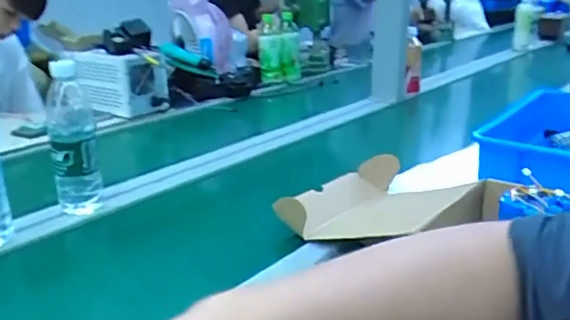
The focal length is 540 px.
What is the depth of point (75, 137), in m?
0.758
